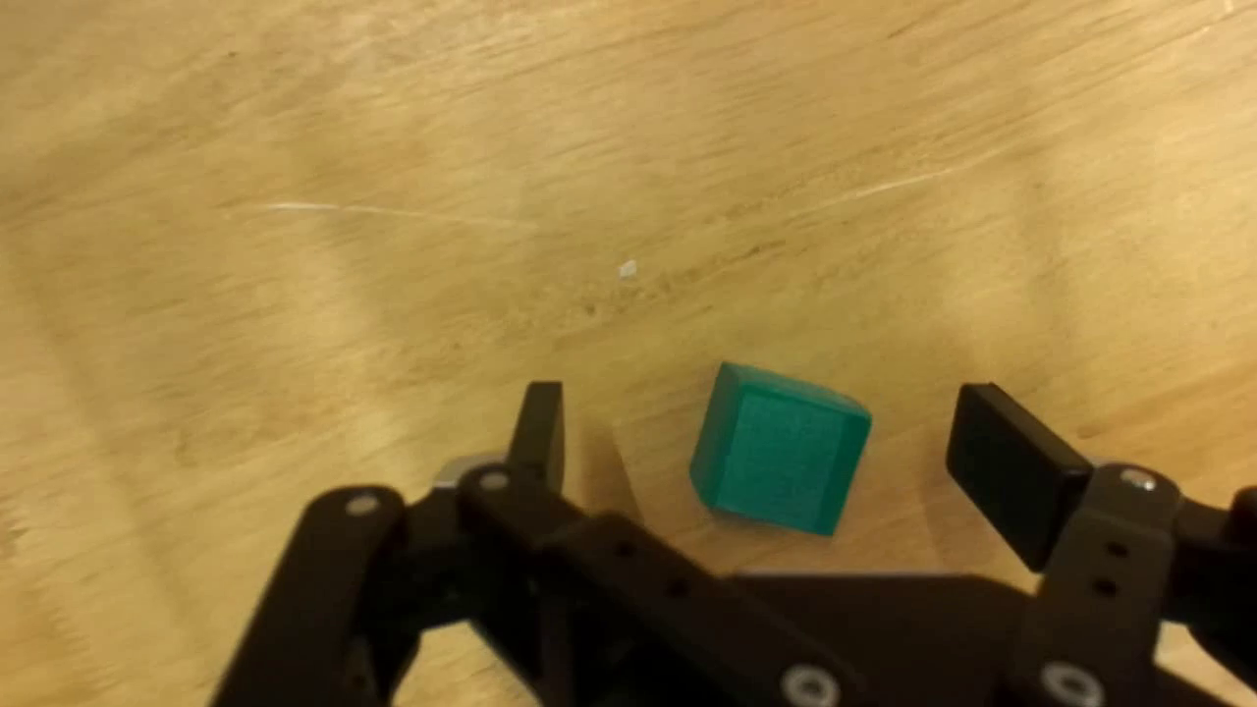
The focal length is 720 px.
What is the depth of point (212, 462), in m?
0.19
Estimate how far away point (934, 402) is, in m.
0.20
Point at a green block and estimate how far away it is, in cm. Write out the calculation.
Position in the image: (783, 438)
Opposite edges: (703, 428), (854, 473)
Apparent span = √((854 - 703)² + (473 - 428)²) = 158 px
Physical span ≈ 3.9 cm
Distance from the camera = focal length × physical span / apparent span = 720 × 3.9 / 158 = 17.8 cm
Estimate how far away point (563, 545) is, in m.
0.09
